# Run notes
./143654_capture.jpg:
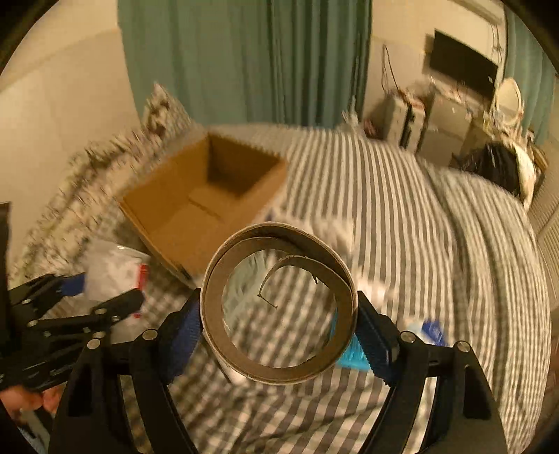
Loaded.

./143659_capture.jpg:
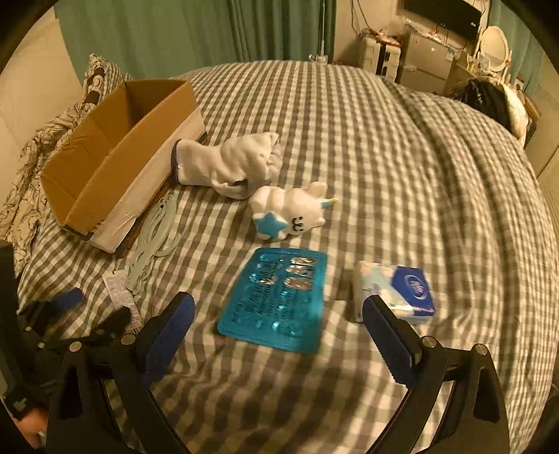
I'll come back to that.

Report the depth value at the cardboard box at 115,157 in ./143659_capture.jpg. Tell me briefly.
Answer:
Somewhere near 158 mm.
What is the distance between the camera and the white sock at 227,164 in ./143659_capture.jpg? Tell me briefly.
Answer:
Estimated at 201 mm.
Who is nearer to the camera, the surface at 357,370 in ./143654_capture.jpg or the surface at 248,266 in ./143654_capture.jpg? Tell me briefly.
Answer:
The nearer one is the surface at 357,370 in ./143654_capture.jpg.
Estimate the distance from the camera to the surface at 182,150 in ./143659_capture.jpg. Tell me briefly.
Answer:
Estimated at 217 mm.
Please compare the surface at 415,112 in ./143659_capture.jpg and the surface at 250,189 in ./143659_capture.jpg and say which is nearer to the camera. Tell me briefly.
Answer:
The surface at 250,189 in ./143659_capture.jpg, it seems.
